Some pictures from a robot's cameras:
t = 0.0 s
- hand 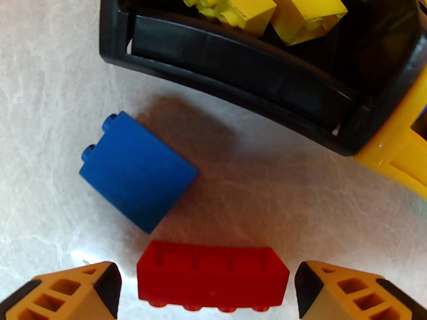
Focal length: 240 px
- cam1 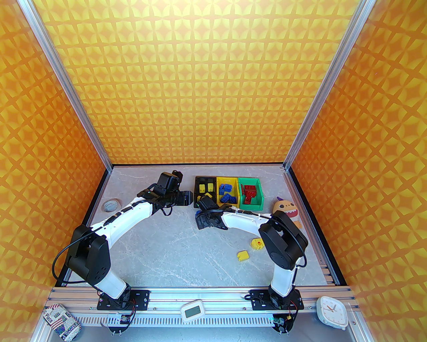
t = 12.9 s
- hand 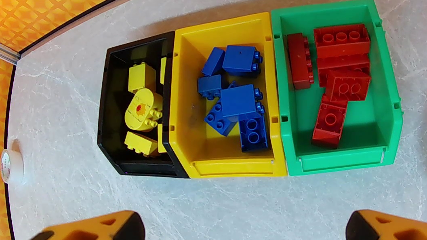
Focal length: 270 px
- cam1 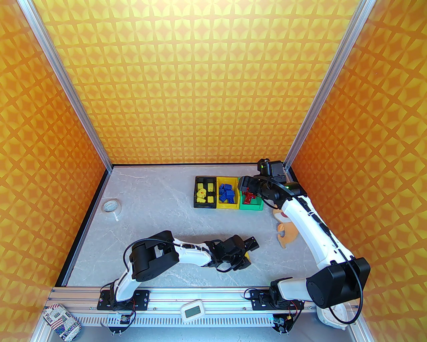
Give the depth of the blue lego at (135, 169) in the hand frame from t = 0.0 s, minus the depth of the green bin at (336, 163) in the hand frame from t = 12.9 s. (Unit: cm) -18.1
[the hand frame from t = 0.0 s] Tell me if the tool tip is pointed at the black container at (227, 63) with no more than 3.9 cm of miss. No
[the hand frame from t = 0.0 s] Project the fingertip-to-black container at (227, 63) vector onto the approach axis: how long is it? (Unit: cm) 2.9
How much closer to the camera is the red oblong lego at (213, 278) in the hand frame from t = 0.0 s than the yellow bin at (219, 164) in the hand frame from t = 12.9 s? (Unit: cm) 21.5
